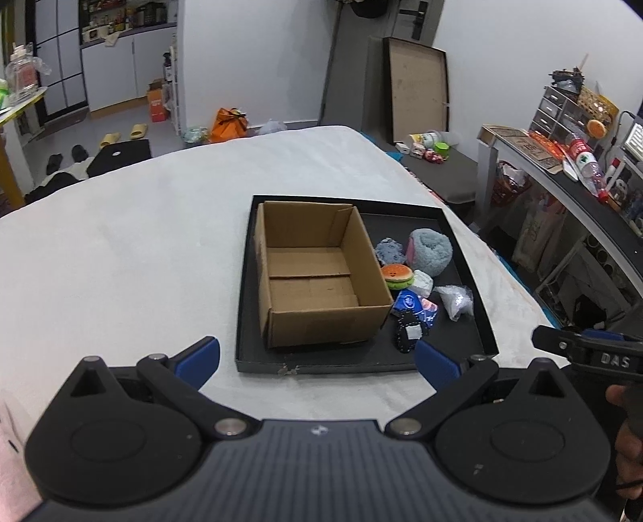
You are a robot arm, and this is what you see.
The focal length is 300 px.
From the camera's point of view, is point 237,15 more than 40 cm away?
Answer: Yes
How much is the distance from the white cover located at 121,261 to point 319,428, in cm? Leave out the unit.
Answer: 52
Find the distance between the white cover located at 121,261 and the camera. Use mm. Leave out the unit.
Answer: 444
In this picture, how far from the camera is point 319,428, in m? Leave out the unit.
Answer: 0.06
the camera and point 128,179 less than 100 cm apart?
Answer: Yes
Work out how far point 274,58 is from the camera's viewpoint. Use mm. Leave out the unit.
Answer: 1361
